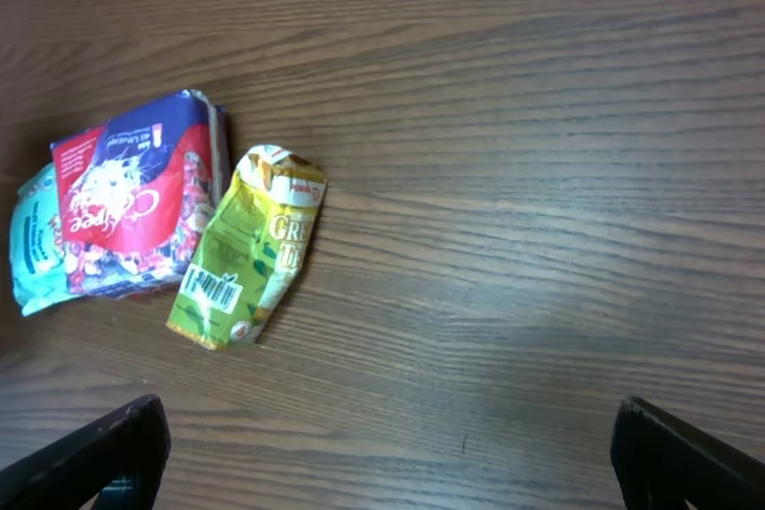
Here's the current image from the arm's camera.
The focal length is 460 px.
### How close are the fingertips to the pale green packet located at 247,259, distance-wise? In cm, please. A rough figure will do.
Approx. 22 cm

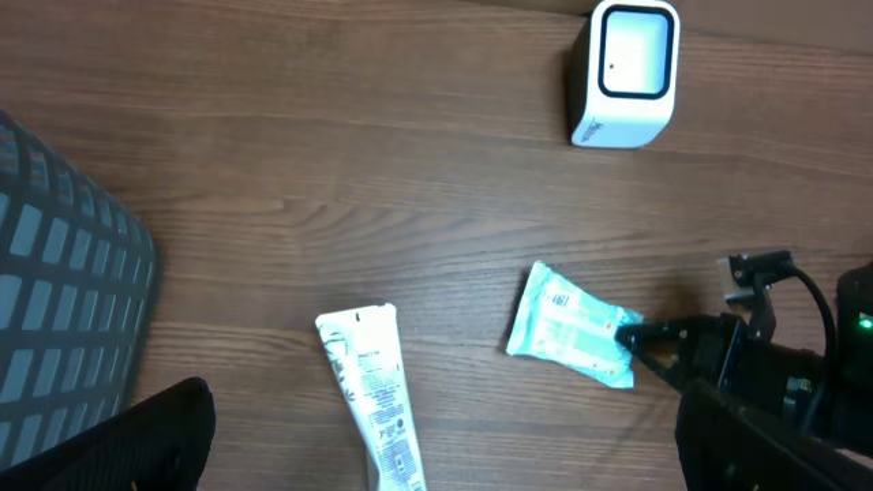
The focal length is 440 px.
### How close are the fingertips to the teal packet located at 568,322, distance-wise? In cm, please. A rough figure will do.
Approx. 35 cm

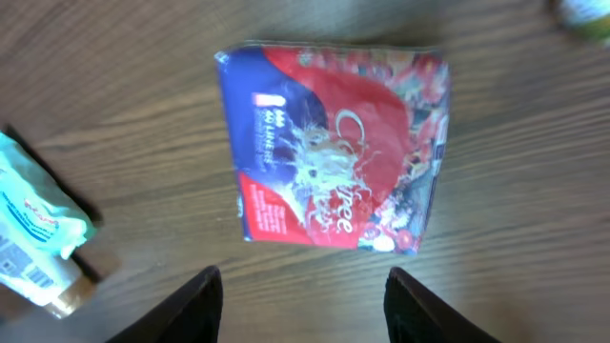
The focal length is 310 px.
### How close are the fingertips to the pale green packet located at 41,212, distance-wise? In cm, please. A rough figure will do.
Approx. 31 cm

